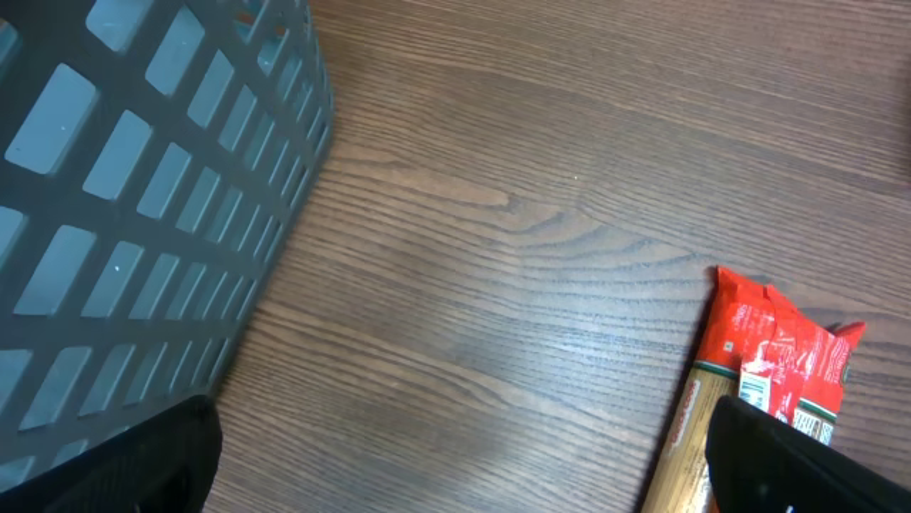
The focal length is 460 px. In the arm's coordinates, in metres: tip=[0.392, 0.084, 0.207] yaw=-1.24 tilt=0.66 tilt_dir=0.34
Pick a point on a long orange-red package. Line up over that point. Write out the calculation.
Long orange-red package: pixel (760, 328)
Where the gripper would land: (457, 377)
Offset right in the image ≈ 0.181 m
Offset up in the image ≈ 0.032 m
Image right, in the arm's axes = (cos(yaw), sin(yaw)) = (cos(-1.24), sin(-1.24)) = (0.325, -0.946)
Image up, in the arm's axes = (-sin(yaw), cos(yaw)) = (0.946, 0.325)
Move = offset right * image right + offset up * image up = 0.181 * (0.325, -0.946) + 0.032 * (0.946, 0.325) = (0.089, -0.161) m
Target = tip + move = (0.392, 0.084) + (0.089, -0.161) = (0.481, -0.077) m
Distance to move = sqrt(0.089^2 + (-0.161)^2) = 0.184 m
Lined up to begin with (within 0.02 m)? 0.184 >= 0.02, so no
